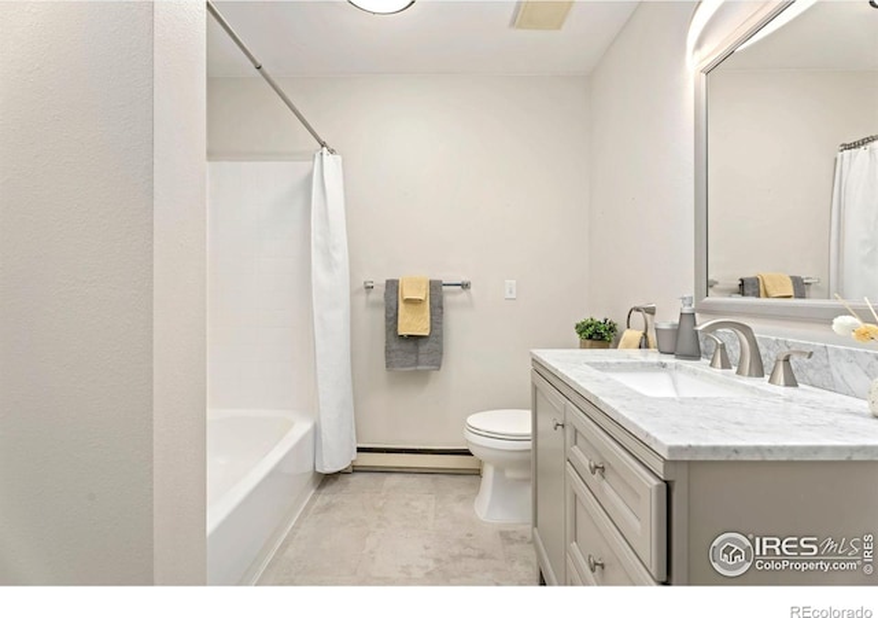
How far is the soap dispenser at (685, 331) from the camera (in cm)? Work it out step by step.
Opposite edges: (687, 296), (687, 359)
Actual span ≈ 20.6 cm
Span in the image = 359 - 296 = 63 px
Focal length ≈ 470 px
Distance from the camera = focal length × actual span / span in the image = 470 × 20.6 / 63 = 153.7 cm
